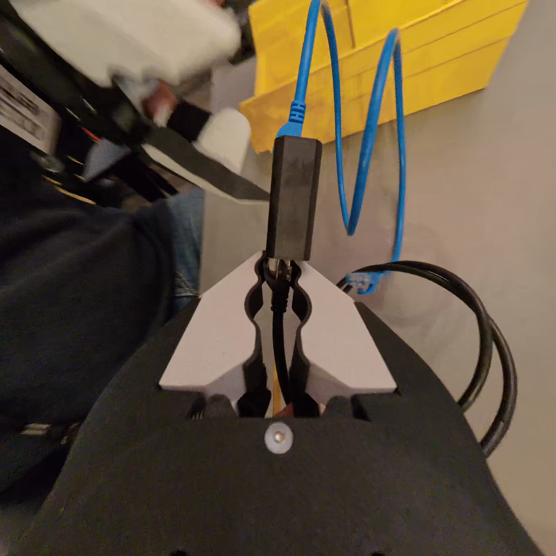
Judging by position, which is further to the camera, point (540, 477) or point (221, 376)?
point (540, 477)

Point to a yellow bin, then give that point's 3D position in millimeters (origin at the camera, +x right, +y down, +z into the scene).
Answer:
[421,60], at (145, -220, 236)

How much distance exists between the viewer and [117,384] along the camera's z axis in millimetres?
63

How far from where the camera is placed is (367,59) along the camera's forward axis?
0.767ft

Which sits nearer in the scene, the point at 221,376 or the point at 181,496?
the point at 181,496

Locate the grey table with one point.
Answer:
(466,180)

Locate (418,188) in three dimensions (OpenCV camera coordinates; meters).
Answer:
(0.158, -0.102, 0.264)

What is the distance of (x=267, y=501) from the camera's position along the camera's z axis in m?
0.041

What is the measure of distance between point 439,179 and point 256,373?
0.968 ft

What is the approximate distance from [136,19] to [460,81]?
1.110 ft

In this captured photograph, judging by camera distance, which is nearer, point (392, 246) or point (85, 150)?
point (392, 246)

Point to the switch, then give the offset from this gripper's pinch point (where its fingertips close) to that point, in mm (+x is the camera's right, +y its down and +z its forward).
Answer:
[292,195], offset (6, -20, -53)

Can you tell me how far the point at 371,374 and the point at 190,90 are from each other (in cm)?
279.6

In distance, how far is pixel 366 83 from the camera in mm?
255

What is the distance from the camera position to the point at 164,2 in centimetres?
6.7

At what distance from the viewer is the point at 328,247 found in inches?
11.23

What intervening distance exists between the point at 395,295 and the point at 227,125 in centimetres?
21.3

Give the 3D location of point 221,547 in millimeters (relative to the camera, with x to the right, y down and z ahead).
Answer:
(-9, 42, 37)

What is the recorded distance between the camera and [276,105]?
279mm

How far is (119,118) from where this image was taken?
0.461 feet

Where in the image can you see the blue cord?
(296, 120)

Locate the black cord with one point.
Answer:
(279, 301)
